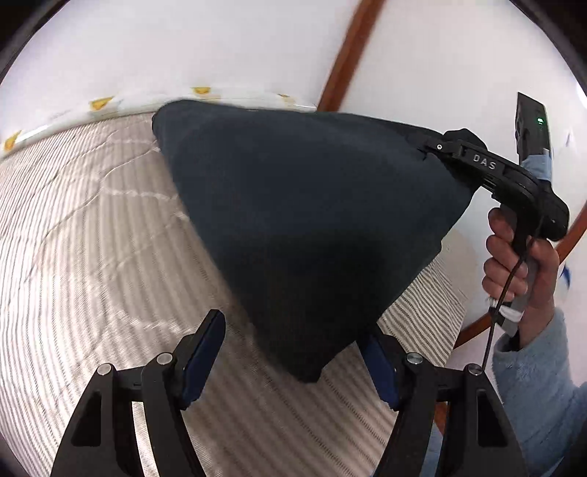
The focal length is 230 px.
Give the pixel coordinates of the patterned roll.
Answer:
(55, 120)

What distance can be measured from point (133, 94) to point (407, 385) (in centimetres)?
60.0

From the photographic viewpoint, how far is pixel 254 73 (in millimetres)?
465

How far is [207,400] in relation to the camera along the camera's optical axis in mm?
106

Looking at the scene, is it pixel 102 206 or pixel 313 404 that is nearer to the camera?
pixel 313 404

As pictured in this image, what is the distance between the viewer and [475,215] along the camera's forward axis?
0.449 m

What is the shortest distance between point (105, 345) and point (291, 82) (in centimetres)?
74.4

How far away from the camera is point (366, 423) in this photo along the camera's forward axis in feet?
0.396

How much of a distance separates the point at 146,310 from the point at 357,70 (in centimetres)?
83.4

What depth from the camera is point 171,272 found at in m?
0.152

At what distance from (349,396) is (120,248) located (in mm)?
208

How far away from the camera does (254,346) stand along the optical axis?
139mm

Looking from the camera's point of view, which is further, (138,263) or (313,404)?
(138,263)

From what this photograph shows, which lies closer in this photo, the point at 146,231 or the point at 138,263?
the point at 138,263

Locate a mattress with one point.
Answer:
[92,219]

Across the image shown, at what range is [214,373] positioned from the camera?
0.390ft

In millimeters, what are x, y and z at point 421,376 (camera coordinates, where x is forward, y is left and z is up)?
(61, -45, -42)

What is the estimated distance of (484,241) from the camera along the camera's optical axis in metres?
0.439

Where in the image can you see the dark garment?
(312, 219)

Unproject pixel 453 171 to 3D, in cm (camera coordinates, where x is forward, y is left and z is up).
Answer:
(14.0, -13.3, 6.8)
